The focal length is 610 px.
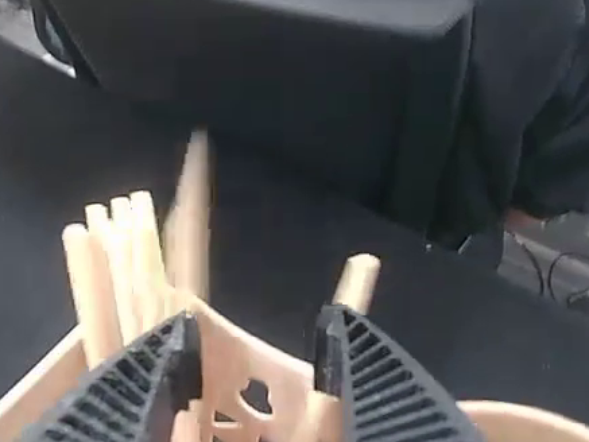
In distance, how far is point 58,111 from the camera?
1.379 feet

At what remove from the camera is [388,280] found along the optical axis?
36.0cm

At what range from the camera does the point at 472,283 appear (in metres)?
0.37

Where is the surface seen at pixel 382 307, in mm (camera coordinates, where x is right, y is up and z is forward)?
(49, -49, 346)

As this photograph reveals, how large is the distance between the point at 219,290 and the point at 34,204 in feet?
0.41

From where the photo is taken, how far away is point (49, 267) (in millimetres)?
331

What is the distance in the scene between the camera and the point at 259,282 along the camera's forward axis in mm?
344

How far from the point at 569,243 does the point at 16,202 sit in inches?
47.00

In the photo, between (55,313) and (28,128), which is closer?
(55,313)

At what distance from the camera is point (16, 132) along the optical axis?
401 millimetres

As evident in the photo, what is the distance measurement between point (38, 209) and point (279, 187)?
0.493 feet

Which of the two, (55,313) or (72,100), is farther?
(72,100)

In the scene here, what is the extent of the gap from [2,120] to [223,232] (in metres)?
0.18

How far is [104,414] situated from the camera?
0.313 feet

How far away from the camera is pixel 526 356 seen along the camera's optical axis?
0.34m

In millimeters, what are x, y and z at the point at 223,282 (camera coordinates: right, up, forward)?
(-40, -34, 340)
